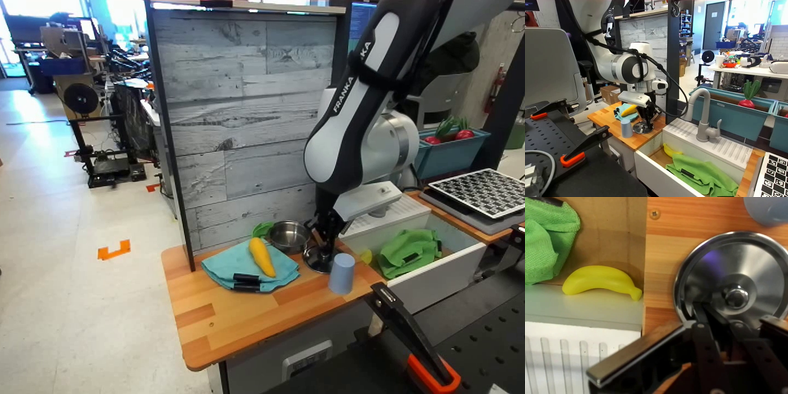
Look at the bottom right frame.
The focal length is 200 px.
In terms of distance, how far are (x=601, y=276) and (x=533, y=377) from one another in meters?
0.13

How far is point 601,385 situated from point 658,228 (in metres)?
0.12

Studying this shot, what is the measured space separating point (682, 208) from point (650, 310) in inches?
3.43

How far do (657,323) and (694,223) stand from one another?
9.0 centimetres

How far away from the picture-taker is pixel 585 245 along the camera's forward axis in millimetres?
264

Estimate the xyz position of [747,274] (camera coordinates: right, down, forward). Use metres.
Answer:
(0.072, -0.017, 0.155)

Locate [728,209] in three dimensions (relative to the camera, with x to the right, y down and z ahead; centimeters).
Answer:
(5.3, -6.3, 14.4)

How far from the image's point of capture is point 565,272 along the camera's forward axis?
11.06 inches

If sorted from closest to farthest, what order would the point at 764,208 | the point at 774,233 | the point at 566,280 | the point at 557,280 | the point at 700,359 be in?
the point at 700,359 < the point at 764,208 < the point at 774,233 < the point at 566,280 < the point at 557,280

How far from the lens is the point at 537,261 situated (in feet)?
0.73

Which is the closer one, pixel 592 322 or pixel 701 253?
pixel 701 253

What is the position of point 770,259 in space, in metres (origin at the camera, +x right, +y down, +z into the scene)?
(0.087, -0.027, 0.148)

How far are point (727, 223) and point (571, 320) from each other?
16.6 centimetres

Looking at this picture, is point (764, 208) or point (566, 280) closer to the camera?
point (764, 208)

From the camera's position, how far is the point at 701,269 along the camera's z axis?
0.16 m

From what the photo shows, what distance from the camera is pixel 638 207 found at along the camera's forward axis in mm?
240

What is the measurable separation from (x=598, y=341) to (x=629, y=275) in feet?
0.35

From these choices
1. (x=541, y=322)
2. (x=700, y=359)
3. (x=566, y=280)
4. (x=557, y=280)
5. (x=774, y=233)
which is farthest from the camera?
(x=557, y=280)

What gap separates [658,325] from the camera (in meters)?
0.18

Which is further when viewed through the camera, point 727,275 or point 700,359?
point 727,275

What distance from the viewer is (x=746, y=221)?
14.5 centimetres

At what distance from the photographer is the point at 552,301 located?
0.24 meters

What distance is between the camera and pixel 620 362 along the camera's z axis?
9.4 cm
